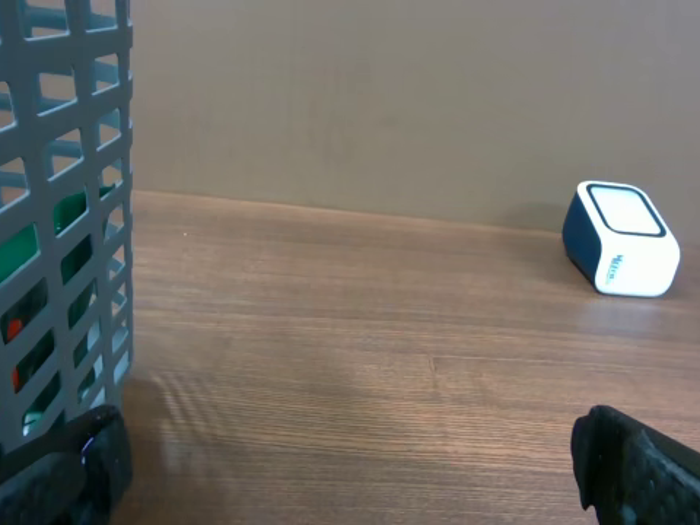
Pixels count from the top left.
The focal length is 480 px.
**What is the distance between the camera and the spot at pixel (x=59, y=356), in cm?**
20.3 centimetres

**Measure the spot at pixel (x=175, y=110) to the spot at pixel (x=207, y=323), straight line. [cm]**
30.3 centimetres

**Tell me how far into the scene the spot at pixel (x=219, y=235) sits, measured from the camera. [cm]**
53.7 centimetres

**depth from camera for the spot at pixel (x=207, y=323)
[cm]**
39.9 centimetres

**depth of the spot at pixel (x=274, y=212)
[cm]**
60.7 centimetres

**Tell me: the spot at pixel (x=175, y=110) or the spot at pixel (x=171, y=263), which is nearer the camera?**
The spot at pixel (x=171, y=263)

